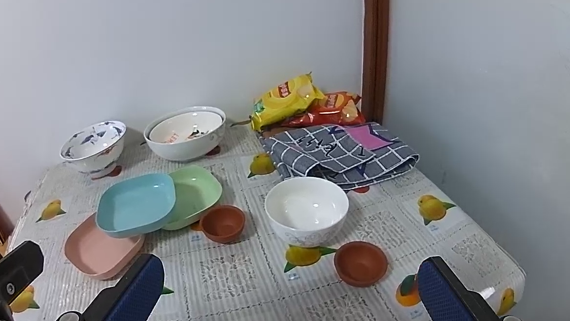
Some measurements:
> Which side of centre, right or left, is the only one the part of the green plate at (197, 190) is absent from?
right
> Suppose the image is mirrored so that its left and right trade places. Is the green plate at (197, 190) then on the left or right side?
right
